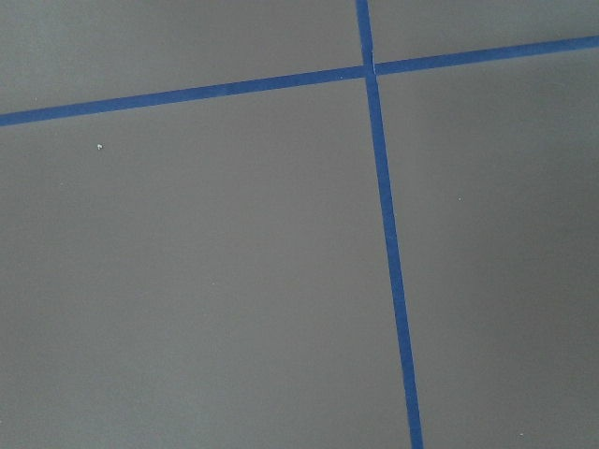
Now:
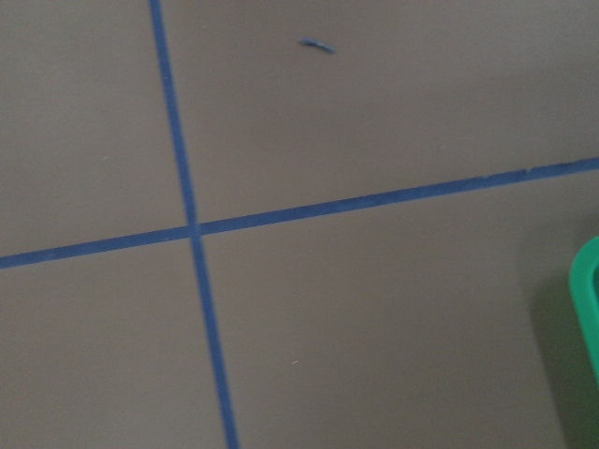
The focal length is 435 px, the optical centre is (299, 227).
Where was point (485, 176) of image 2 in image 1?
out of view
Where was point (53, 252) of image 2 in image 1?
[227, 87]
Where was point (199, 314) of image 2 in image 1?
[374, 151]
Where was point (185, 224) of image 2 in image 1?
[361, 63]
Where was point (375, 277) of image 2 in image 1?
[544, 120]
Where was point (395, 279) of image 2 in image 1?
[562, 123]
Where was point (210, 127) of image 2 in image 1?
out of view
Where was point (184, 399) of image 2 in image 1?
[358, 231]
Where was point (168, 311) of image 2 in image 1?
[343, 147]
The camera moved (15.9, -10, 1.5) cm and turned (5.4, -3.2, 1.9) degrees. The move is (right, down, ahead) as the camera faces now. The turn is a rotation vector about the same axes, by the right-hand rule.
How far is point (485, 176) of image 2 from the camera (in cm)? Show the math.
Same point in image 1: out of view, so can't triangulate
Estimated depth ≈ 33.8 cm
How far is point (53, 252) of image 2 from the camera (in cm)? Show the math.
Same point in image 1: (227, 87)
Lens distortion: small
With the camera's turn undone = (227, 87) rotated by (-5.4, 3.2, -1.9) degrees = (249, 134)
Disparity in x = 249 − 53 = 196 px
Pixels from centre = 249 − 299 = -50 px
Depth = (focal length × move right − pixels from centre × move ahead) ÷ disparity = (435 × 15.9 − (-50) × 1.5) ÷ 196 = (6916.5 − (-75)) ÷ 196 = 6991.5 ÷ 196 = 35.7 cm
